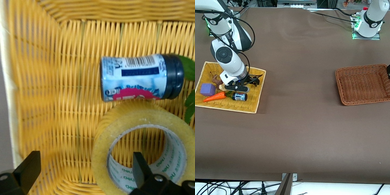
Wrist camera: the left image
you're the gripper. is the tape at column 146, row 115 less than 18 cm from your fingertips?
Yes.
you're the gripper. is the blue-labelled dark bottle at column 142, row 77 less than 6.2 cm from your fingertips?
No.
